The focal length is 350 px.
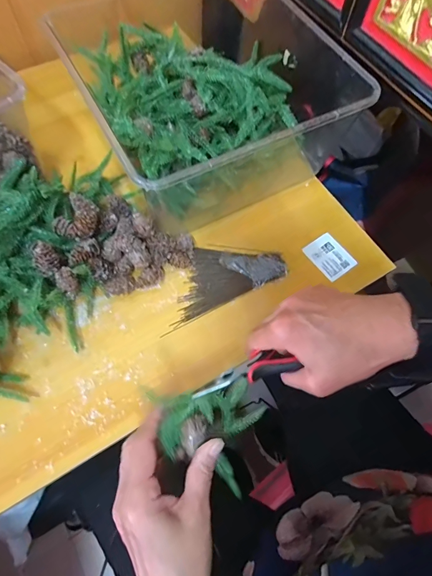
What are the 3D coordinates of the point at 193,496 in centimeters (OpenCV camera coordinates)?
(-1.7, 15.9, 26.7)

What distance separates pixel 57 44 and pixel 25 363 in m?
0.353

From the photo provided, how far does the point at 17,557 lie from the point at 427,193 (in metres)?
1.101

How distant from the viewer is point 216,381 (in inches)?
11.62

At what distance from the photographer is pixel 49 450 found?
0.352 metres

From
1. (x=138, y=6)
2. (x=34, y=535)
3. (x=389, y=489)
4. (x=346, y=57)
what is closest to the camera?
(x=389, y=489)

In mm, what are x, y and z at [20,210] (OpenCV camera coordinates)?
(-217, -86, 386)

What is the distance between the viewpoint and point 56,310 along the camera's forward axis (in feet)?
1.336

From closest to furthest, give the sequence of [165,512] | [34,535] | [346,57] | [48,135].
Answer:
1. [165,512]
2. [346,57]
3. [48,135]
4. [34,535]

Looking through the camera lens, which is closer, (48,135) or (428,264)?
(48,135)

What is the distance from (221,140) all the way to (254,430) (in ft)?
2.149

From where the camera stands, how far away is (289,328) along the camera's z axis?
27.4 centimetres

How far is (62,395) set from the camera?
1.222 ft

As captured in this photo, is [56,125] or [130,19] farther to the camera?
[130,19]

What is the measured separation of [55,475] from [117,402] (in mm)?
87

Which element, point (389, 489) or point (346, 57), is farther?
point (346, 57)

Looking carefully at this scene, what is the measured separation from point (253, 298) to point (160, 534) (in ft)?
0.841

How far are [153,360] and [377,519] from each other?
10.29 inches

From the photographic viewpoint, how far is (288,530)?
360 millimetres

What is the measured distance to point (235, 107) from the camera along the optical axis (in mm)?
434

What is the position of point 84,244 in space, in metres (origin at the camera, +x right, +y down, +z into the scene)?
(-0.146, -0.048, 0.386)

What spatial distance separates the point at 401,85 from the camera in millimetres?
389

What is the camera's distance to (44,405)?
14.47 inches
